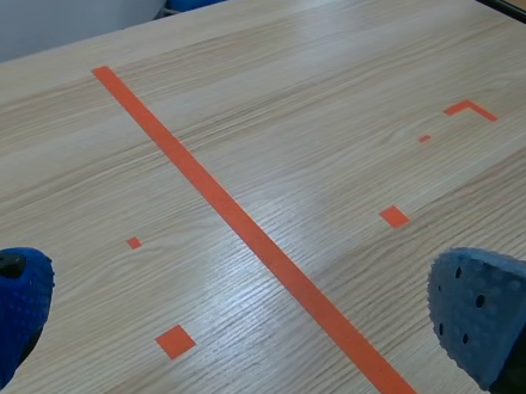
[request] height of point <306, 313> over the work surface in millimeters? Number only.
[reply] 0
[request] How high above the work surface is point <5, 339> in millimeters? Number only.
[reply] 200
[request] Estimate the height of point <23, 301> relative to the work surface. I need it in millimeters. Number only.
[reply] 202
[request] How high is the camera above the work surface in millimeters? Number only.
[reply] 291
